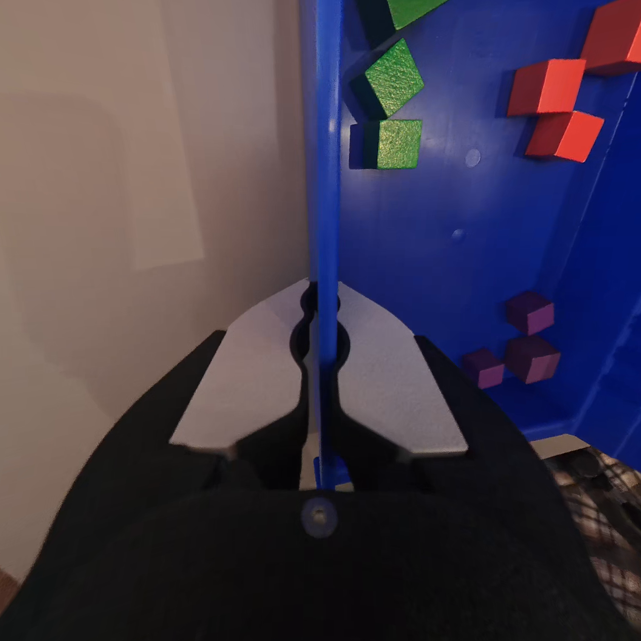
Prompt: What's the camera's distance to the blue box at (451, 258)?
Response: approximately 0.192 m

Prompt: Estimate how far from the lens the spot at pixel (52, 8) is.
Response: approximately 0.108 m

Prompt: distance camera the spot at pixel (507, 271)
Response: approximately 0.205 m

